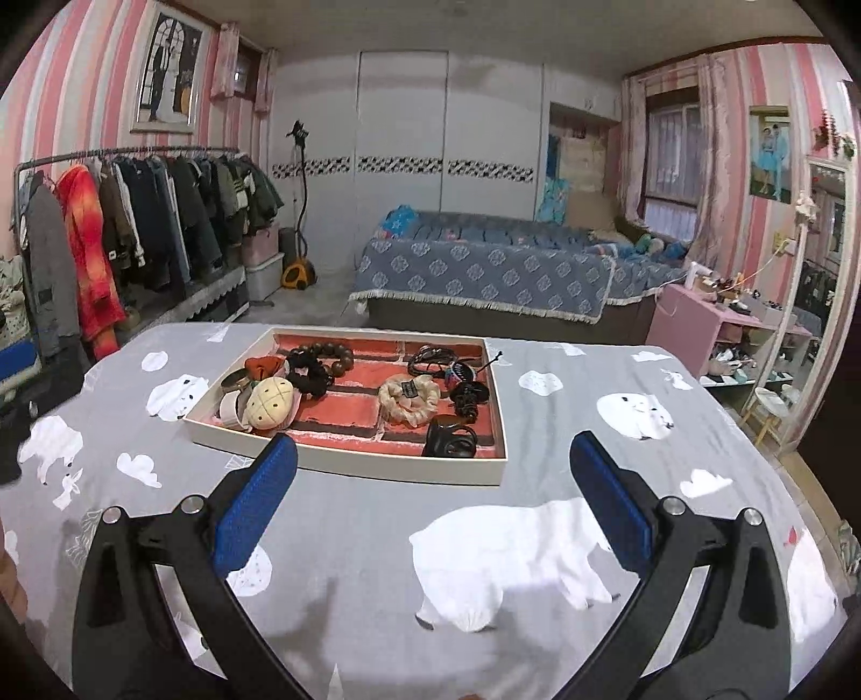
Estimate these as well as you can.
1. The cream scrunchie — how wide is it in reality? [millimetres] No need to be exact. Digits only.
63
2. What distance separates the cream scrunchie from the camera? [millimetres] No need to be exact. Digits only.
348
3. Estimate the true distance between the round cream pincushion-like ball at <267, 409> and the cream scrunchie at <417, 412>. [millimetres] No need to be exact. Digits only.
158
